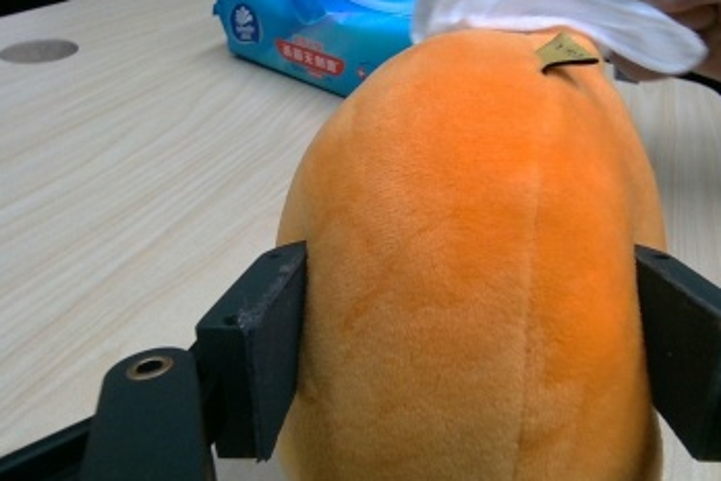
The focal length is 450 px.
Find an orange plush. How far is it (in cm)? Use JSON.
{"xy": [479, 291], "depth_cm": 6.5}
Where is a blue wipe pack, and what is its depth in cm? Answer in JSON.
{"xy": [313, 38], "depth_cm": 30.5}
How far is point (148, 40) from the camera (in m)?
0.38
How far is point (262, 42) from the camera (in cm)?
33.3
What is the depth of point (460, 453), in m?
0.06
